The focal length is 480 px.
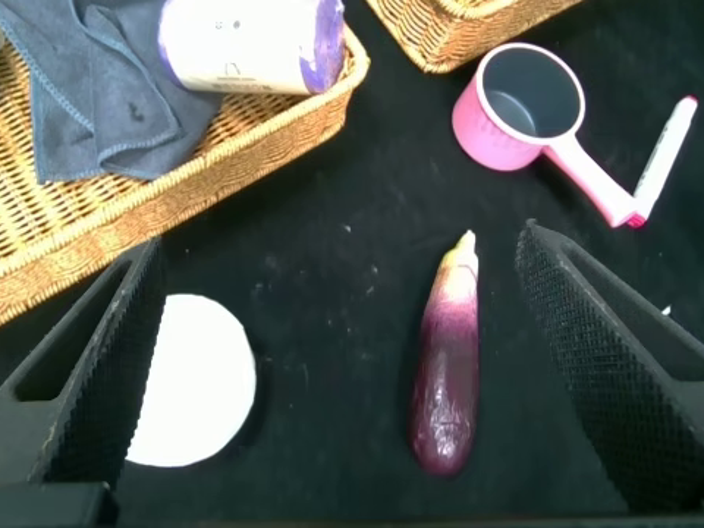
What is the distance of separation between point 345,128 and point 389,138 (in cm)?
3.7

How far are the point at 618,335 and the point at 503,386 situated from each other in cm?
27.4

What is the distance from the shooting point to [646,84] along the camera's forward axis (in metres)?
0.471

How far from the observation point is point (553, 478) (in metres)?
0.336

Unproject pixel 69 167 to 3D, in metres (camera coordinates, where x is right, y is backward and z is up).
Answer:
(-0.190, -0.299, 0.065)

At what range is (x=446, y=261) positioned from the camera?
346 millimetres

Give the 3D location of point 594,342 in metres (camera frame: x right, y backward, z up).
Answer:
(0.047, -0.096, -0.015)

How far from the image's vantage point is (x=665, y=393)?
0.259 feet

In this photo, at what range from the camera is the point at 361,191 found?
1.202 ft

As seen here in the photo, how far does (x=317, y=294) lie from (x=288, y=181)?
89 mm

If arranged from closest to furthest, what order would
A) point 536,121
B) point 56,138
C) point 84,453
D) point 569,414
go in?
point 84,453
point 56,138
point 569,414
point 536,121

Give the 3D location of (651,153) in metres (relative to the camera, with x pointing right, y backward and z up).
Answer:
(0.264, -0.446, 0.098)

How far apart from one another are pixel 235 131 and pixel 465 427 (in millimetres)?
258

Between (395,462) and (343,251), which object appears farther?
(343,251)

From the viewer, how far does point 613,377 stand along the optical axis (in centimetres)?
9.1

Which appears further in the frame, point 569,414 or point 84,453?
point 569,414

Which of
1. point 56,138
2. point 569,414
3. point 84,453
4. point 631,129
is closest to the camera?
point 84,453

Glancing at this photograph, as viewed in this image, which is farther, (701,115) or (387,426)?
(701,115)

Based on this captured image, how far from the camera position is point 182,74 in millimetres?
313

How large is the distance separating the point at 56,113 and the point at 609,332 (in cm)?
34.0

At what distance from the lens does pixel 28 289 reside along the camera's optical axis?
267mm

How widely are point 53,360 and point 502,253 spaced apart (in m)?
0.347

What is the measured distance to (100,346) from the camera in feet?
0.259
